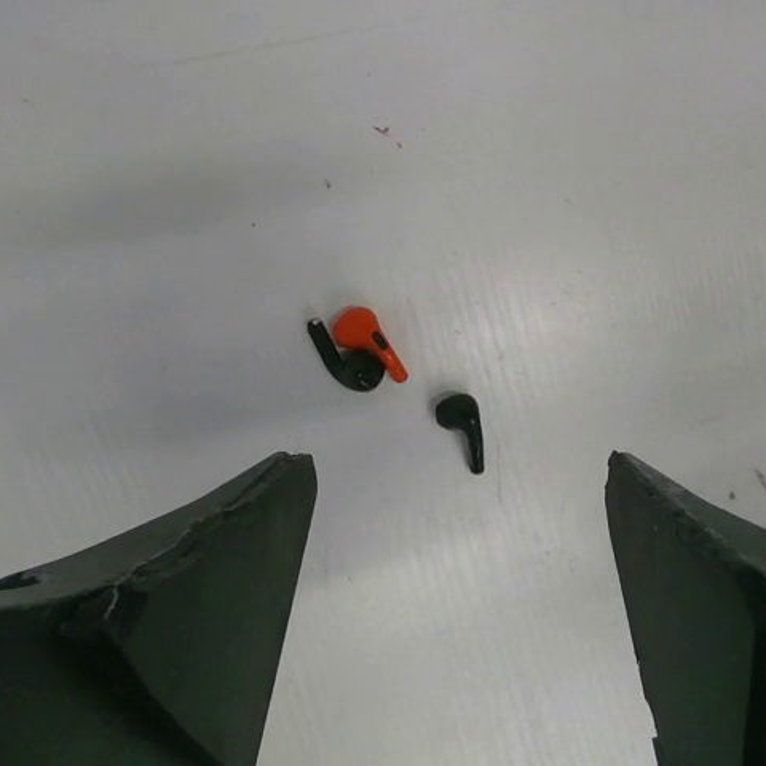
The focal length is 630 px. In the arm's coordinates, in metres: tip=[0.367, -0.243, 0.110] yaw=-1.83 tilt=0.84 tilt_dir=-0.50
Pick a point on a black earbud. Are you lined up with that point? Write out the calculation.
Black earbud: at (356, 371)
Where the gripper would land, going straight down: (399, 421)
Gap right in the image ≈ -0.016 m
Gap up in the image ≈ 0.020 m
Image right, in the arm's axes = (cos(yaw), sin(yaw)) = (cos(-1.83), sin(-1.83)) = (-0.256, -0.967)
Image up, in the arm's axes = (-sin(yaw), cos(yaw)) = (0.967, -0.256)
Move = gap right · image right + gap up · image up = -0.016 · (-0.256, -0.967) + 0.020 · (0.967, -0.256) = (0.023, 0.010) m
New position = tip + move = (0.367, -0.243) + (0.023, 0.010) = (0.390, -0.233) m
Distance to move = √(0.023² + 0.010²) = 0.025 m
Lined up (within 0.02 m)? 0.025 ≥ 0.02, so no
